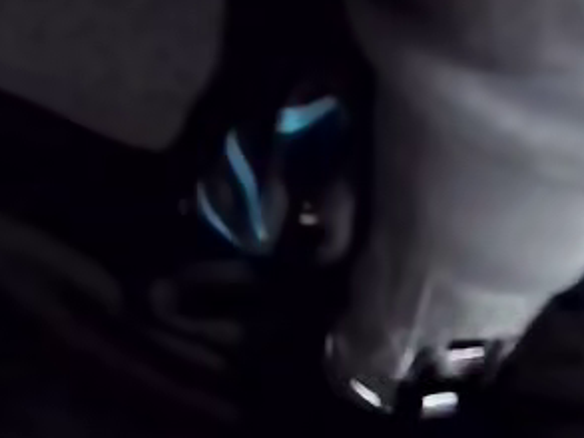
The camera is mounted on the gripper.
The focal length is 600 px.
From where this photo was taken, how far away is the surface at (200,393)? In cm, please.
11.4cm
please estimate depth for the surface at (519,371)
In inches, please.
4.0in
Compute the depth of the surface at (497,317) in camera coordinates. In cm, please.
8.9cm
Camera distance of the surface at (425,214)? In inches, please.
3.2in
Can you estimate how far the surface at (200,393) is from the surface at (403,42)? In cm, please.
7.5cm
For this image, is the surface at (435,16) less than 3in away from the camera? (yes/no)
yes
